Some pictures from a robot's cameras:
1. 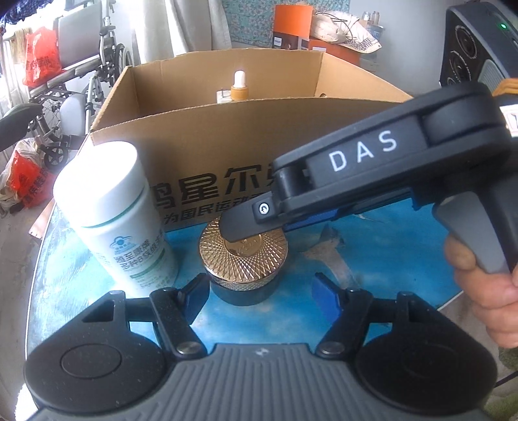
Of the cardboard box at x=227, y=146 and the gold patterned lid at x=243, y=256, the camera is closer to the gold patterned lid.
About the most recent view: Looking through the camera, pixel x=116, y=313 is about 0.071m away.
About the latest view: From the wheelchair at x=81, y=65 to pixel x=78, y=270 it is 1.299m.
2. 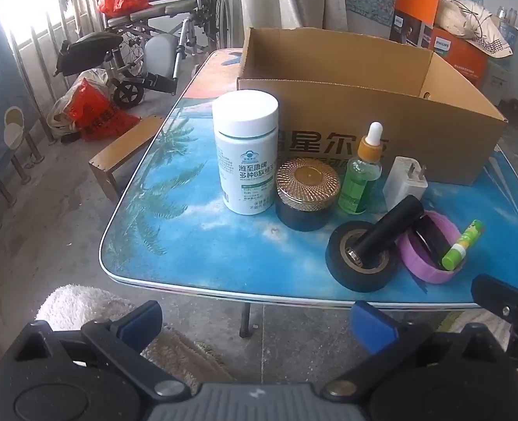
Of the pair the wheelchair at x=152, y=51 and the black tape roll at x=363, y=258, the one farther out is the wheelchair.
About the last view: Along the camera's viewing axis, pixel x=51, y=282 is 0.729m out.
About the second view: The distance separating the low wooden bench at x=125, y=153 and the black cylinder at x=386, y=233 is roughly 0.797m.
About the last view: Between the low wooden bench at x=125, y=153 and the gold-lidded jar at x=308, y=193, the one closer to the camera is the gold-lidded jar.
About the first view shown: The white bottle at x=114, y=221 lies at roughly 0.105m from the camera.
